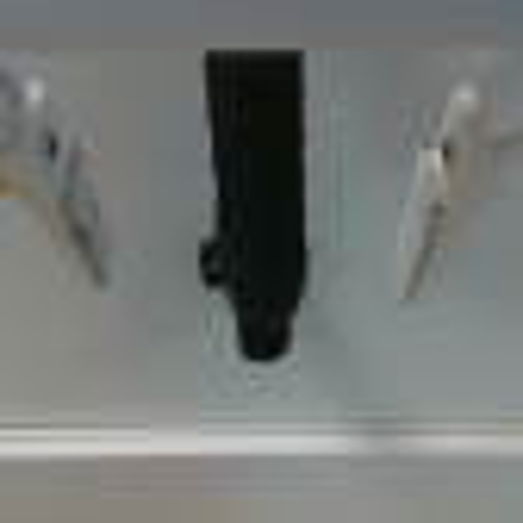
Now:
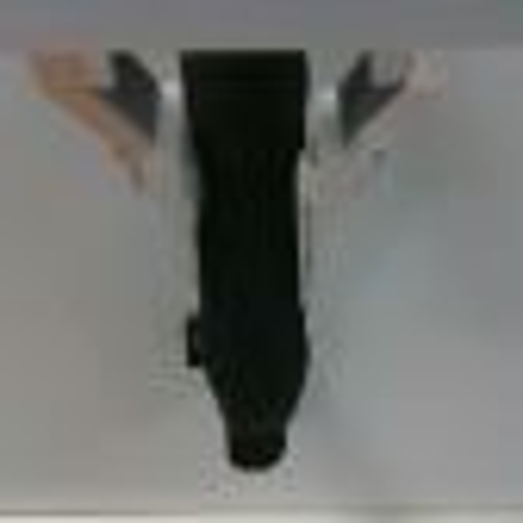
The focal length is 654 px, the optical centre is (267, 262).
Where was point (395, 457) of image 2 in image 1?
[386, 368]
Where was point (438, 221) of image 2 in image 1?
[420, 147]
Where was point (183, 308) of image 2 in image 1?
[197, 230]
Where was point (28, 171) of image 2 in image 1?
[61, 106]
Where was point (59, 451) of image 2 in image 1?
[89, 364]
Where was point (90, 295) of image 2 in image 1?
[116, 220]
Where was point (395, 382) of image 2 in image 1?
[385, 298]
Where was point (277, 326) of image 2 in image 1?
[277, 223]
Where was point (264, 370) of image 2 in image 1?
[267, 262]
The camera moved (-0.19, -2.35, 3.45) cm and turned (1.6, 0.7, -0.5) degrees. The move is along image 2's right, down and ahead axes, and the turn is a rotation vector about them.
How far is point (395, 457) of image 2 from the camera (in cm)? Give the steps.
Match in image 1: (386, 368)
Lens distortion: small
Corrected for the turn = (386, 368) rotated by (-1.6, -0.7, 0.5) degrees = (377, 388)
Disparity in y = 388 − 457 = -69 px
Pixels from centre = 388 − 262 = 126 px
Depth = (focal length × move down − pixels from centre × move ahead) / disparity = (654 × (-2.35) − 126 × 3.45) / (-69) = (-1536.9 − 434.7) / (-69) = -1971.6 / (-69) = 28.6 cm
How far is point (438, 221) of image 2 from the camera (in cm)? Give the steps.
Match in image 1: (420, 147)
Lens distortion: small
Corrected for the turn = (420, 147) rotated by (-1.6, -0.7, 0.5) degrees = (412, 167)
Disparity in y = 167 − 221 = -54 px
Pixels from centre = 167 − 262 = -95 px
Depth = (focal length × move down − pixels from centre × move ahead) / disparity = (654 × (-2.35) − (-95) × 3.45) / (-54) = (-1536.9 − (-327.75)) / (-54) = -1209.15 / (-54) = 22.4 cm
